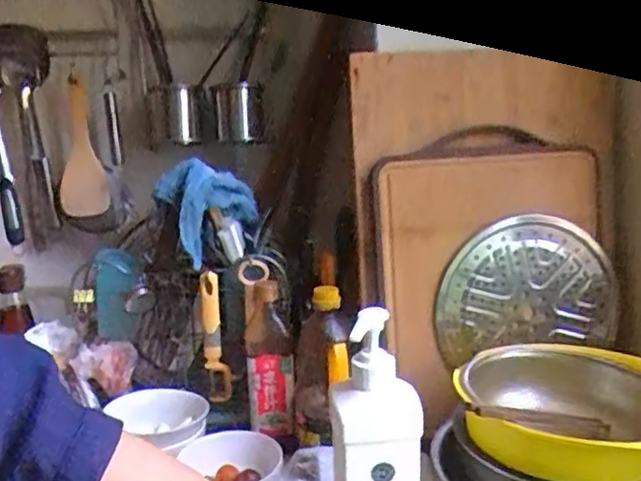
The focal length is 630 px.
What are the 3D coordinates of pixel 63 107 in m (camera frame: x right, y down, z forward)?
(-0.403, -0.209, 0.991)

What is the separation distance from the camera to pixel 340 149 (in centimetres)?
86.9

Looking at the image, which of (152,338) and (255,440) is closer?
(255,440)

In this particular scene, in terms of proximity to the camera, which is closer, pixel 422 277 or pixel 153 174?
pixel 422 277

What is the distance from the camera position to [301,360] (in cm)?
85.6

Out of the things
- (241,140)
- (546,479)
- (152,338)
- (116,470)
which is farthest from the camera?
(241,140)

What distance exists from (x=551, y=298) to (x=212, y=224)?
470 mm

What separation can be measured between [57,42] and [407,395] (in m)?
0.74

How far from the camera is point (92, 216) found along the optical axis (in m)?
1.01

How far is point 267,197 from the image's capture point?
3.565 feet

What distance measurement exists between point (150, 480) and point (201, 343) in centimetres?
59.5

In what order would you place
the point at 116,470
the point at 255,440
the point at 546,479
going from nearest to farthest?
1. the point at 116,470
2. the point at 546,479
3. the point at 255,440

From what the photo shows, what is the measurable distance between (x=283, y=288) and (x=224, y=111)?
320 mm

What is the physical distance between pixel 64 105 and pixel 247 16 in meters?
0.32

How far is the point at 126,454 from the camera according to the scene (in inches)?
12.87

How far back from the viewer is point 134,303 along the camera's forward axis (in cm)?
89.2

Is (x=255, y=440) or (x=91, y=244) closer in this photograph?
(x=255, y=440)

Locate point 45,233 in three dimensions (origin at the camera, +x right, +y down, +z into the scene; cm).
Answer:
(-44.3, -1.2, 101.8)

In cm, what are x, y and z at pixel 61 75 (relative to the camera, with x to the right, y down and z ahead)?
(-40.1, -25.5, 97.9)

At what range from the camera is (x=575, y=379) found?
751 millimetres

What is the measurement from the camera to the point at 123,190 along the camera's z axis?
3.271ft

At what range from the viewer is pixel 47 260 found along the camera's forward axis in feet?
3.33

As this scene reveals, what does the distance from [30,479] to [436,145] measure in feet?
2.41
